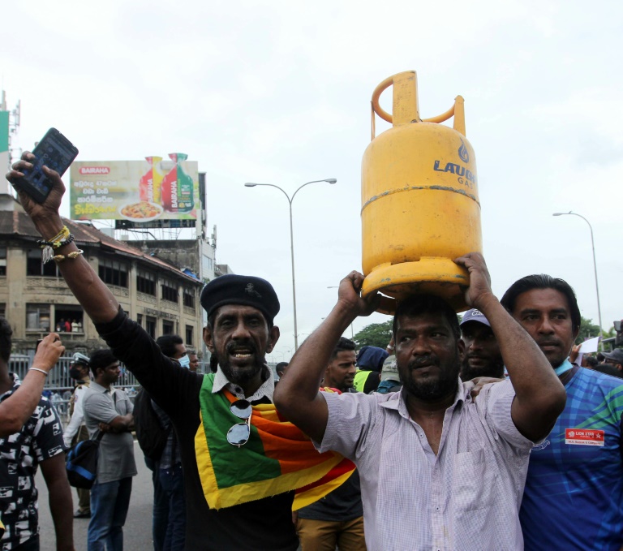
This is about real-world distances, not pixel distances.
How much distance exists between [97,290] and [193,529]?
1.06 metres

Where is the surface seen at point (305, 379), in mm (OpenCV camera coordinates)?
(-22, 381, 2045)

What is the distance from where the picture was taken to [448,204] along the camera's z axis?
6.59 ft

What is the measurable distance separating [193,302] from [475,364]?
41114 millimetres

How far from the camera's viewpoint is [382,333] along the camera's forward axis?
178 ft

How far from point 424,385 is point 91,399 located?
3919mm

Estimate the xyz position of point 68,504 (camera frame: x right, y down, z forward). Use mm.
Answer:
(-1198, 1128, 2752)

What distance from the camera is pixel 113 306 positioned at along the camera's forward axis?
2.30 m

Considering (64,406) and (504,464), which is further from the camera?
(64,406)

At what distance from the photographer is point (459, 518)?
1837mm

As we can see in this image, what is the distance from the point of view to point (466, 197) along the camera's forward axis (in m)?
2.09

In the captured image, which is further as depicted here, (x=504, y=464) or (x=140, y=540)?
(x=140, y=540)

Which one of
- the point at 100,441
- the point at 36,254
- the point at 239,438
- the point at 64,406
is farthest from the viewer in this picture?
the point at 36,254

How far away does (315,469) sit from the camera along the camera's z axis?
2459 mm

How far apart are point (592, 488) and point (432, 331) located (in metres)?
0.81

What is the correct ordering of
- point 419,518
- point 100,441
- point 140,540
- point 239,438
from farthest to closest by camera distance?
point 140,540
point 100,441
point 239,438
point 419,518

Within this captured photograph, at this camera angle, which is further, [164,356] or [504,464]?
[164,356]

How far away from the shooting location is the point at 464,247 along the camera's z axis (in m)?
2.04

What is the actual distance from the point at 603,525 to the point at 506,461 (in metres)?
0.43

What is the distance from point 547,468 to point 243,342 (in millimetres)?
1311

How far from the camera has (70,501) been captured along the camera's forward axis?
2.79 m

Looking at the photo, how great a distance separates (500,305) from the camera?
2.03 metres

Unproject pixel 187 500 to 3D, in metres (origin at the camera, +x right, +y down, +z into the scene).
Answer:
(-0.53, 0.95, 2.37)
